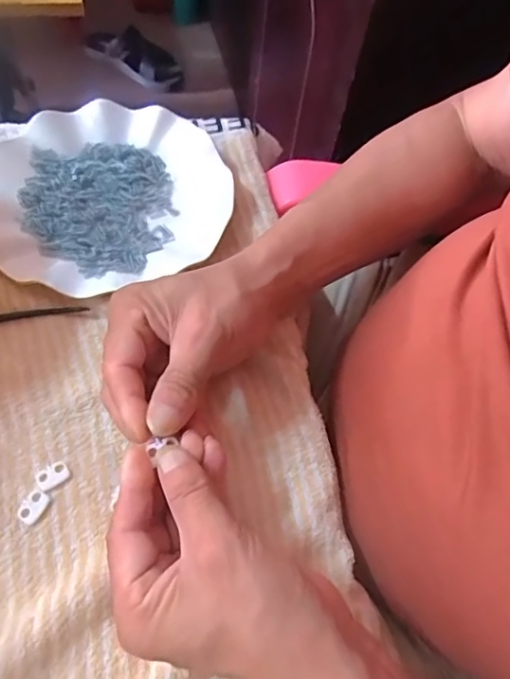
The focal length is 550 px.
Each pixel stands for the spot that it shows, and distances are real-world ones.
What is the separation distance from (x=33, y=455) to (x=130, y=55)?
1236 millimetres

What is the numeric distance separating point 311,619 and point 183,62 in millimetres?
1447

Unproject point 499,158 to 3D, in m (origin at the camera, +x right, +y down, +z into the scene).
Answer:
(0.178, -0.132, 0.405)

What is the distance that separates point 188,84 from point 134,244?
1134 mm

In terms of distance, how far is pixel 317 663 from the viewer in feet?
0.71

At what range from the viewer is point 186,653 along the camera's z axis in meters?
0.23

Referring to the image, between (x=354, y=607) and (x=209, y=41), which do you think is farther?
(x=209, y=41)

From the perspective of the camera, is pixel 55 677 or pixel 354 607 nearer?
pixel 55 677

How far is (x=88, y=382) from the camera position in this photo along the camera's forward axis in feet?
1.14

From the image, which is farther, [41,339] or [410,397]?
[41,339]

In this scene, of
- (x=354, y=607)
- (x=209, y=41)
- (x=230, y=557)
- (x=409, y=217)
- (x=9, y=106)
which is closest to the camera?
(x=230, y=557)

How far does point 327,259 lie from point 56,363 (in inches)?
7.52

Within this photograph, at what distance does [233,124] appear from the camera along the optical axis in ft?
1.58

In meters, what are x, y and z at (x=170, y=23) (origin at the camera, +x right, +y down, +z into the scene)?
(-0.223, -0.829, 1.422)

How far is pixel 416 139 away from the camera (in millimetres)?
395

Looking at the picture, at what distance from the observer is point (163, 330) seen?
0.30 metres

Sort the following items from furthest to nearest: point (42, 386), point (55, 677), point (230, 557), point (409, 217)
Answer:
point (409, 217) > point (42, 386) > point (55, 677) > point (230, 557)

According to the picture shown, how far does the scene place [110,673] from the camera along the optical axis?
0.920 feet

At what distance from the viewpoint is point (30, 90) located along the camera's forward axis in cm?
112.3

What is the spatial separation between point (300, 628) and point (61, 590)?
139mm

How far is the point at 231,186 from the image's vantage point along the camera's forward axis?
0.41 metres

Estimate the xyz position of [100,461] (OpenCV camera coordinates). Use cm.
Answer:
(-9.3, 7.4, 32.8)

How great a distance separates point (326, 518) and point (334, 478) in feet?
0.08
